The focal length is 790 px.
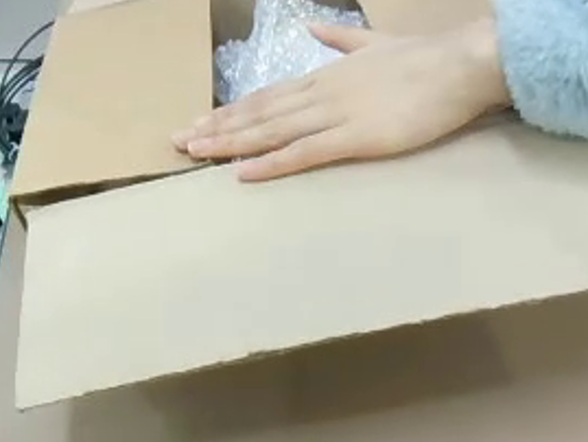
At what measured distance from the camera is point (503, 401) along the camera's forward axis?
0.400 meters

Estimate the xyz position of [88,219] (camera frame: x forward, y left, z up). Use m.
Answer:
(0.404, 0.108, 0.002)

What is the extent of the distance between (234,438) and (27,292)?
0.445 ft

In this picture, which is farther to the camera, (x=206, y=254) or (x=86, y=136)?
(x=86, y=136)

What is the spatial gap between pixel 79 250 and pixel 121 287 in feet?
0.135

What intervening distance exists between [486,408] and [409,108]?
16.1cm

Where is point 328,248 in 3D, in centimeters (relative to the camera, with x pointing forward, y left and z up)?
(36.1, -1.6, -1.2)

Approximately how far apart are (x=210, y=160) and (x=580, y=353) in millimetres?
232

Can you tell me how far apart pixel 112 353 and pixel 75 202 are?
0.377 feet

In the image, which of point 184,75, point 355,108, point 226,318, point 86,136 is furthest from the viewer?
point 184,75

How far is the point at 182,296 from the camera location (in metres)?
0.352

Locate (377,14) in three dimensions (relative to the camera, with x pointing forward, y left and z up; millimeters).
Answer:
(519, -57, 141)

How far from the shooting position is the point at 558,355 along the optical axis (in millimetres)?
417

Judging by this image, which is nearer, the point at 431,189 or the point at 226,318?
the point at 226,318

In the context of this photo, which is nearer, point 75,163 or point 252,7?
point 75,163

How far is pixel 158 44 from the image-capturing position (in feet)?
1.769

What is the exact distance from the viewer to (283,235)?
0.372 m

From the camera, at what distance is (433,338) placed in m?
0.439

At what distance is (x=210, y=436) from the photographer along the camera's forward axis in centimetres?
40.9

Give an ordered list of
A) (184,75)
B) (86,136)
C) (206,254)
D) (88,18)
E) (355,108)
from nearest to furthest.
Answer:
(206,254), (355,108), (86,136), (184,75), (88,18)

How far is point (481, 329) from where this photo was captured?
0.438 metres

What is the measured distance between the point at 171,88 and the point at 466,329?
23.4cm

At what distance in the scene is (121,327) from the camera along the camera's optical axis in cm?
34.5
